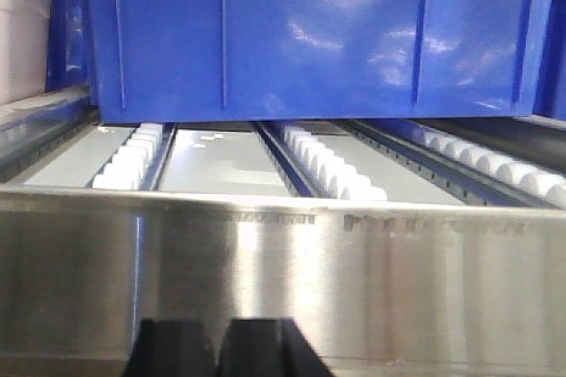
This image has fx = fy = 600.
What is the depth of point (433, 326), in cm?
22.4
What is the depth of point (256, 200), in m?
0.210
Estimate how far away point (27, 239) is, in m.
0.210
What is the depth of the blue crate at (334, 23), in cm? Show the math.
Physical span ≈ 43.4 cm
Opposite edges: (86, 28), (548, 20)
Span in the image = √((548 − 86)² + (28 − 20)²) = 462 px
Depth = focal length × physical span / span in the image = 600 × 43.4 / 462 = 56.4 cm
